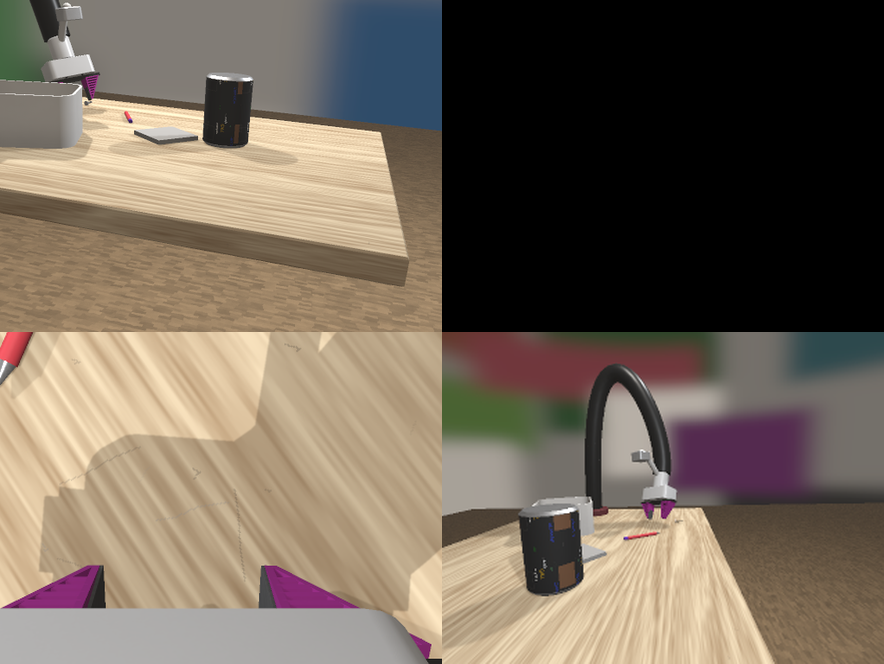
the surface at <137, 508> to the surface at <407, 415> dist ... 0.091 m
lens-to-surface at <162, 519> distance ... 0.171 m
depth to the surface at <137, 508> ... 0.172 m
